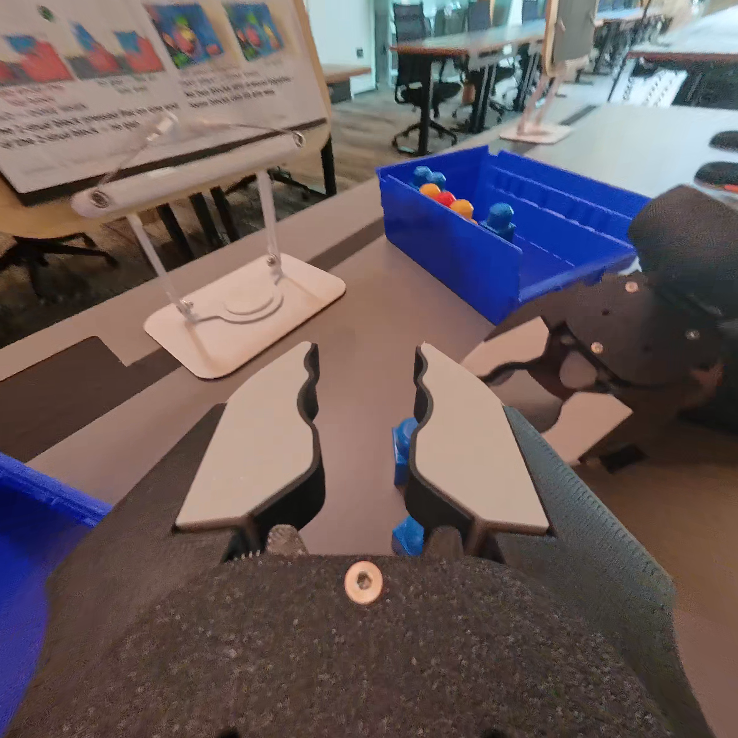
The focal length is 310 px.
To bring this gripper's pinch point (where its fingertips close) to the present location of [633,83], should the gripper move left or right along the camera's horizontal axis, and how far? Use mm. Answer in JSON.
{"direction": "right", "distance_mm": 1855}

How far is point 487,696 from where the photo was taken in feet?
0.127

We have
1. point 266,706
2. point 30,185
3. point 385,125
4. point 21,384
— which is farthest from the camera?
point 385,125

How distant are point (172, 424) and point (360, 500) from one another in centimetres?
19.4

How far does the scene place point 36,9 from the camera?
0.196m

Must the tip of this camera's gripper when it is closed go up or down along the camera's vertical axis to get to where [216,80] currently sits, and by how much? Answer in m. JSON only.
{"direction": "up", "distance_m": 0.241}

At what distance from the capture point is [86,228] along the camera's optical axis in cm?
23.8

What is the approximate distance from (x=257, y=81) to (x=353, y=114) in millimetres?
5183

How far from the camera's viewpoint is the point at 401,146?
3.293m

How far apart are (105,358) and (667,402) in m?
0.504

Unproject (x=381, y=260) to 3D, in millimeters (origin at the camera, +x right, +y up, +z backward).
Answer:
(19, 168, -479)

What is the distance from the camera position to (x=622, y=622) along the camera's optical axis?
4.9 cm

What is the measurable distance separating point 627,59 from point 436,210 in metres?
2.781

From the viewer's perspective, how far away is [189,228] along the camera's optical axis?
2.164m

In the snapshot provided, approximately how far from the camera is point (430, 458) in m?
0.075

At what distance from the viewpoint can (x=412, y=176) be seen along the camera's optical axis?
0.478 metres

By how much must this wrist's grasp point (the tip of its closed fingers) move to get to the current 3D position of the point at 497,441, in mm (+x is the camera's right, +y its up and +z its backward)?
(35, -28, 63)

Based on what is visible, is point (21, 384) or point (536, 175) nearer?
point (21, 384)

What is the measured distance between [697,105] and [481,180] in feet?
8.478

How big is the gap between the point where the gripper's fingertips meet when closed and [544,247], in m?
0.462

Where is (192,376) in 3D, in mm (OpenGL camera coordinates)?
(-190, -8, -334)

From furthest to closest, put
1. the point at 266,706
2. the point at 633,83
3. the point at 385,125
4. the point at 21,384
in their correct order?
the point at 385,125 > the point at 633,83 > the point at 21,384 > the point at 266,706

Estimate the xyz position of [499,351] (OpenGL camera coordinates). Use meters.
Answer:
(0.094, 0.012, -0.223)

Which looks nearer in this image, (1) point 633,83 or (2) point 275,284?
(2) point 275,284

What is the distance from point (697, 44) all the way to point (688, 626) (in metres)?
3.275

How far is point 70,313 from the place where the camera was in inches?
61.47
